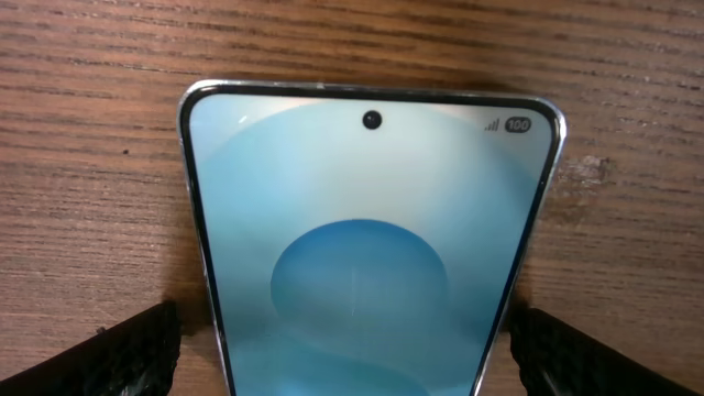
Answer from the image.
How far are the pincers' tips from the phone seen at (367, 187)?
4.4 cm

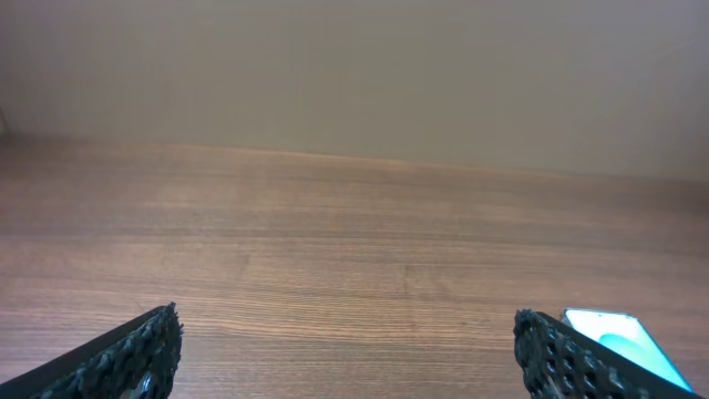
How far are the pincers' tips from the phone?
33.5 cm

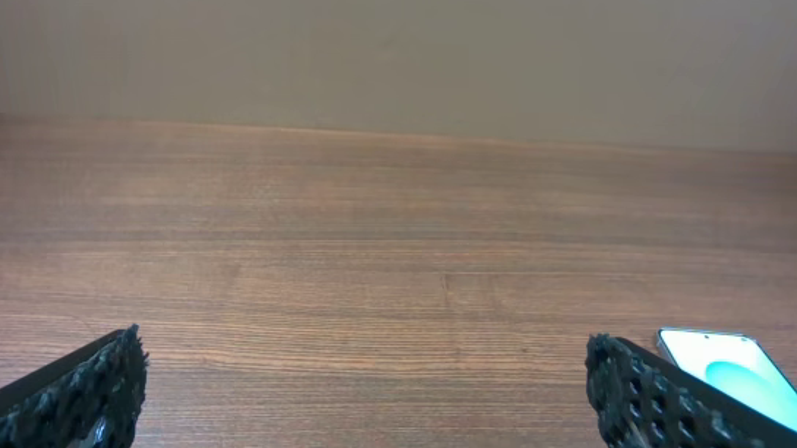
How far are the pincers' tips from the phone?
33.1 cm

